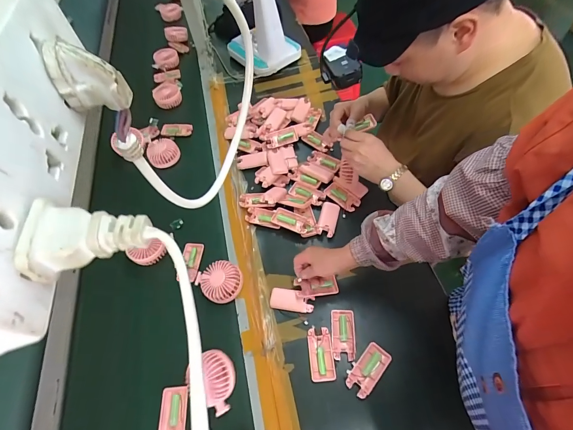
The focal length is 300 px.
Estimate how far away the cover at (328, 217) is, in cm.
74.0
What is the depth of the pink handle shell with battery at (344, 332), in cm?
60.7
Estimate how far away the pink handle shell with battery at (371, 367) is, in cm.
56.0
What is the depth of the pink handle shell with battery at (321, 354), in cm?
59.1
